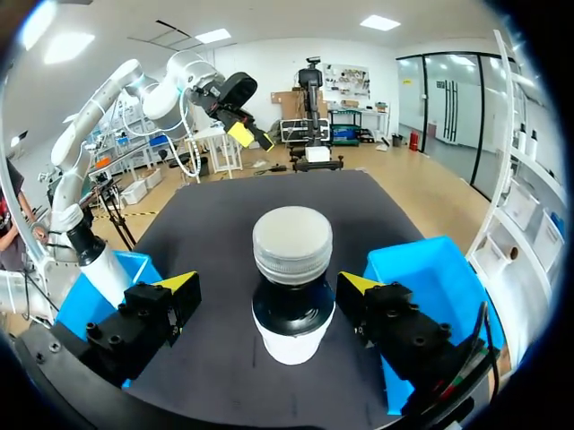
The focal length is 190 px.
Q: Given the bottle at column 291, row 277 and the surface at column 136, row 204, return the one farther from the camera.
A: surface at column 136, row 204
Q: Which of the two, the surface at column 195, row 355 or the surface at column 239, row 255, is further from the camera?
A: surface at column 239, row 255
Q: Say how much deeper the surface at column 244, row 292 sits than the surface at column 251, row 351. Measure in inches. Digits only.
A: 3.4
